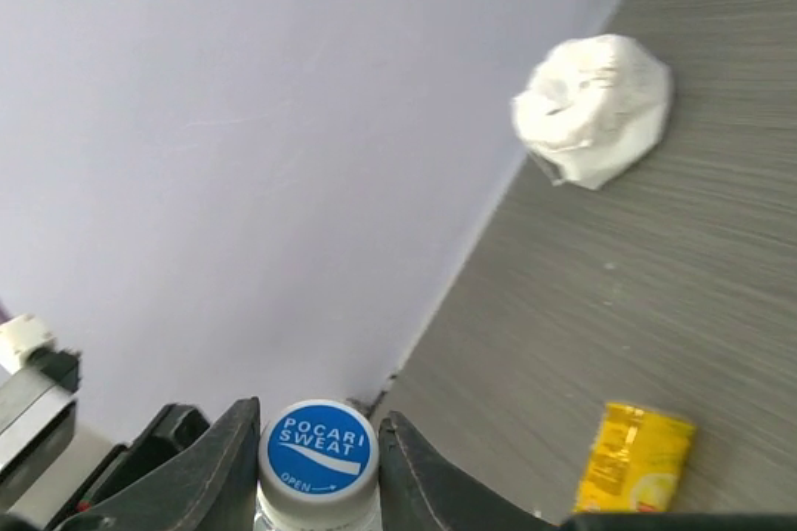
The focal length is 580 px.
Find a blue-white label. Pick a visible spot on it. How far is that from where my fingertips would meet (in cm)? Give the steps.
Where the fingertips would meet: pixel (319, 415), depth ~ 14.9 cm
Blue-white label: pixel (320, 448), depth ~ 13.2 cm
Ahead = object depth - fingertip depth = 13.2 - 14.9 = -1.7 cm
Right of the fingertips ~ 0.0 cm
Down from the fingertips ~ 0.6 cm
Distance = sqrt(ahead**2 + right**2 + down**2) = sqrt((-1.7)**2 + 0.0**2 + 0.6**2) = 1.8 cm
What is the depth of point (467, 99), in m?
0.781
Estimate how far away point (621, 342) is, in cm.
56.6
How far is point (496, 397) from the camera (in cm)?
67.9
